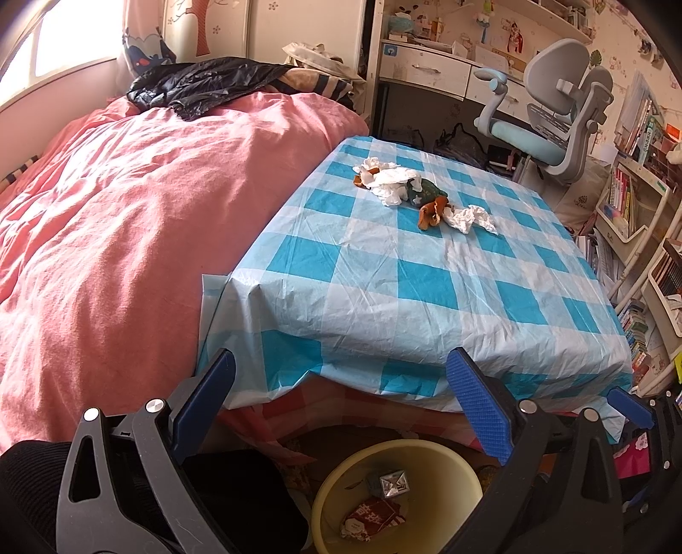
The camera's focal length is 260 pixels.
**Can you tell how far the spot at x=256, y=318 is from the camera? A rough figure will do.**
8 inches

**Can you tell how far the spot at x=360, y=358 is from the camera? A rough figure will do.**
8 inches

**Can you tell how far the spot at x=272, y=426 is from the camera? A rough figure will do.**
12 inches

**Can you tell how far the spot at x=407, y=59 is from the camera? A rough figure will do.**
33 inches

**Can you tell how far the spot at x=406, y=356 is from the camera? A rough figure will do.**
8 inches

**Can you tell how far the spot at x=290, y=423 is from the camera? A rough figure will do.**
13 inches

